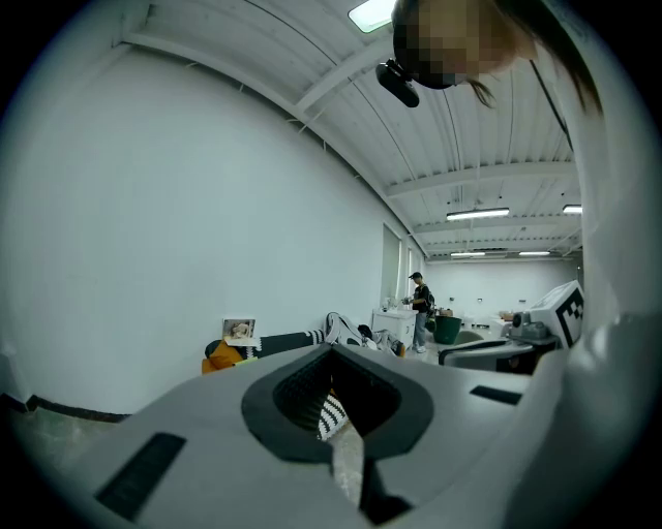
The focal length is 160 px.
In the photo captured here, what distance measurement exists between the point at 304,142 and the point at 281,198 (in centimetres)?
83.1

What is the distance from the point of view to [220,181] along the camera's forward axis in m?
0.875

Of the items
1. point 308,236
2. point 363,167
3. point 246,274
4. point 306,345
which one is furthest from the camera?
point 363,167

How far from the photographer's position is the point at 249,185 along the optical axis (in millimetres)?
1036

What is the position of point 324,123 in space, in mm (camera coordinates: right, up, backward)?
(-69, 1627, -1409)

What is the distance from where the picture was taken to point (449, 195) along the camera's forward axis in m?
2.302

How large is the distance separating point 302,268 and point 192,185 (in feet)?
3.440

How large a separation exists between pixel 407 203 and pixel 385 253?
117.5 cm

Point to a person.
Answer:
(420, 300)

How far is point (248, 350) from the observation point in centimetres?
90.3

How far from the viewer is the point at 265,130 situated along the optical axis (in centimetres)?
110.1

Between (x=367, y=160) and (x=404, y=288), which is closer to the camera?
(x=367, y=160)

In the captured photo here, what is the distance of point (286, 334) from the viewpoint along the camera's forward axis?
3.954 ft

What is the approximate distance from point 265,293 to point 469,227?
14.064 ft

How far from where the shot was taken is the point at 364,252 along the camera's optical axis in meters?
2.202

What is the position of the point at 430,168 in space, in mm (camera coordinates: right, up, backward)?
(1485, 1441, -1856)

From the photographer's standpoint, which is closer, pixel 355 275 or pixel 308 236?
pixel 308 236

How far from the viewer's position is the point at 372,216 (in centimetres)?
247.2
